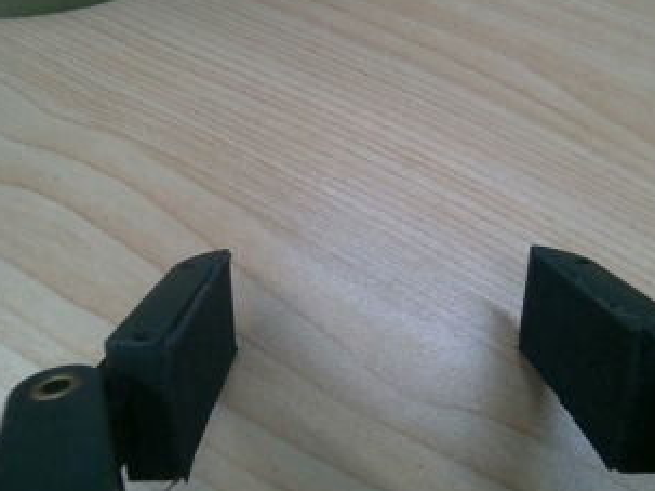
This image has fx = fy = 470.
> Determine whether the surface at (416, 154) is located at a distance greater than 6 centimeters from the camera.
Yes.
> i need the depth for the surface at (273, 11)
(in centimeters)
About 16.9 centimeters.
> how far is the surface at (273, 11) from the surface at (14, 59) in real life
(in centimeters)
About 8.9 centimeters.
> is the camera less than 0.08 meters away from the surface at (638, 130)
No.
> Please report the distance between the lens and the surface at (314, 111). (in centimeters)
About 14.3 centimeters.
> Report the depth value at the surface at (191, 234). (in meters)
About 0.122 meters.
